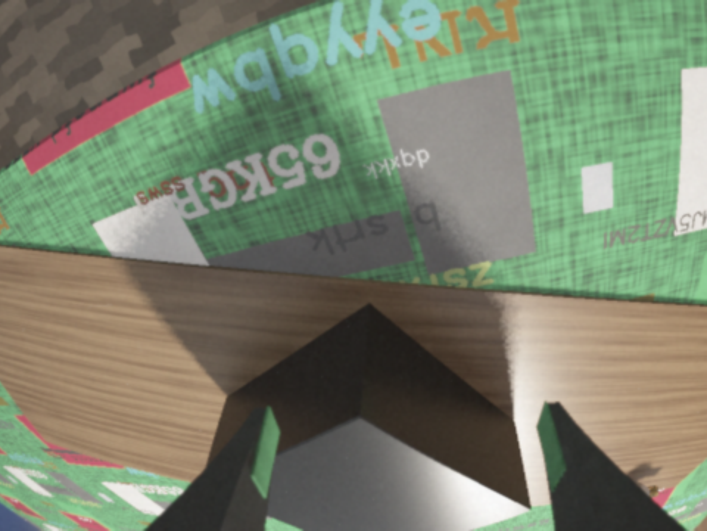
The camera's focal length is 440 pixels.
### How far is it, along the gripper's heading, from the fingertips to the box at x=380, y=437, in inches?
around 0.4 in

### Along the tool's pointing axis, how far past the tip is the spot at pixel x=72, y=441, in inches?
around 3.3 in

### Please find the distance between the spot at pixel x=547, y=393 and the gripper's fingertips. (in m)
around 0.140 m

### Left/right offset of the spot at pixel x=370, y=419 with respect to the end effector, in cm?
left by 1.3 cm

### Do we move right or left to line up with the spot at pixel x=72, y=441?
left

